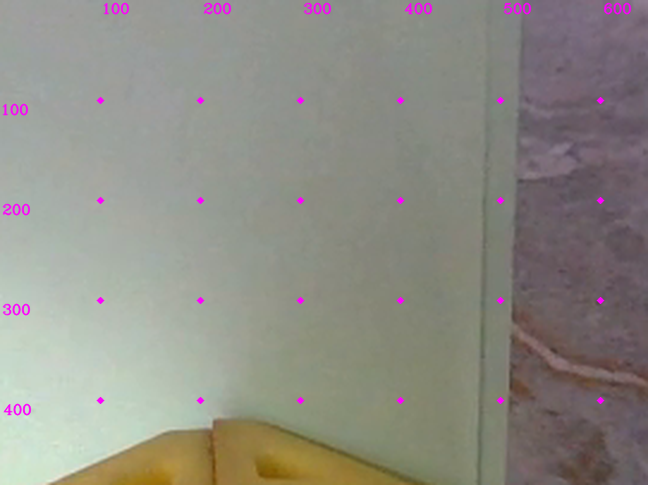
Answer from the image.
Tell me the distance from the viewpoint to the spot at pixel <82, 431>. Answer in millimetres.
112mm
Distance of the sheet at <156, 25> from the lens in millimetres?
84mm
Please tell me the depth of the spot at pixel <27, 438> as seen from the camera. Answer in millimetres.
120mm
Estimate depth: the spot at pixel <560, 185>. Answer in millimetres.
68mm
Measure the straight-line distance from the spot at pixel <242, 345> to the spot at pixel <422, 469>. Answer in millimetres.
20mm
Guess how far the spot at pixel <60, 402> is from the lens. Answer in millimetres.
113mm
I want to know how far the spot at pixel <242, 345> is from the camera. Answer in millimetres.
91mm
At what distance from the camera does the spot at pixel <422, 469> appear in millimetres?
84mm
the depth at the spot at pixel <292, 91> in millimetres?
78mm
